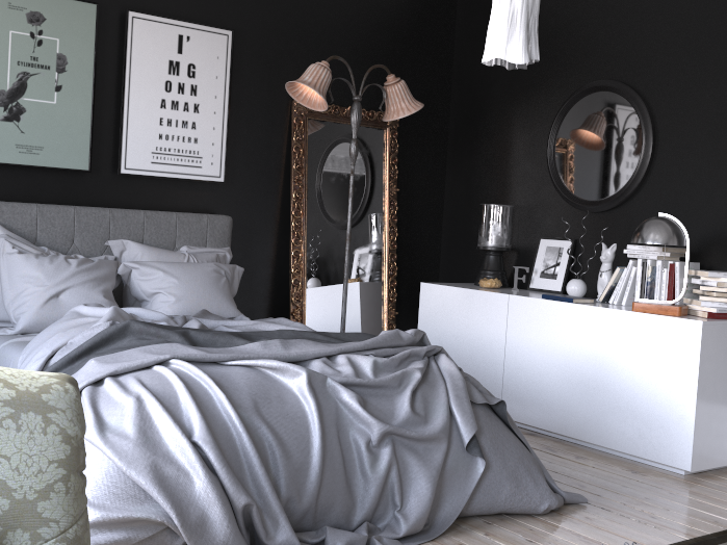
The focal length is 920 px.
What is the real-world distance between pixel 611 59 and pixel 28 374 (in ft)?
17.7

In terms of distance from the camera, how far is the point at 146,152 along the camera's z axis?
6105 mm

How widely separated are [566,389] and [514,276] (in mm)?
1466

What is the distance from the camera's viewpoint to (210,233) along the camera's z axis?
6.31 metres

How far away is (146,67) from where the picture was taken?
6.05m

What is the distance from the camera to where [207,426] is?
341 centimetres

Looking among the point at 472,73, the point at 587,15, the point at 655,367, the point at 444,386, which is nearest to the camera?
the point at 444,386

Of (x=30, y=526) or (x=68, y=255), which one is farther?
(x=68, y=255)

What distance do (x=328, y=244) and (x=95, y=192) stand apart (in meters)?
1.80

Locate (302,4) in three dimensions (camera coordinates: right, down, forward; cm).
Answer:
(-45, -198, 679)

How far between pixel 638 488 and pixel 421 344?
53.9 inches

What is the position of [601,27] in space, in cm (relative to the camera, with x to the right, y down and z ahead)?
(168, -172, 648)

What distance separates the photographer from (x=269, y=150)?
6.72m

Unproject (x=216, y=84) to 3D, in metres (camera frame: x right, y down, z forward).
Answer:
(-1.02, -1.30, 6.37)

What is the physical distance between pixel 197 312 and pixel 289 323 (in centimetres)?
56

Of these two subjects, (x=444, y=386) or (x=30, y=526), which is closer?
(x=30, y=526)

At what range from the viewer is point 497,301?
6332 millimetres

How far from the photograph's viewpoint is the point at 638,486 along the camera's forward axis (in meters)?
4.93

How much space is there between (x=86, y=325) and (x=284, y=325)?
4.23 ft

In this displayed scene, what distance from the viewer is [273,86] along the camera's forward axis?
264 inches

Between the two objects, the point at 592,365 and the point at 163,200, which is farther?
the point at 163,200

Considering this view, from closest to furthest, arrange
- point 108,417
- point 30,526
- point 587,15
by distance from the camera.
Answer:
1. point 30,526
2. point 108,417
3. point 587,15

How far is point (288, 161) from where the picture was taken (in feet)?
22.4
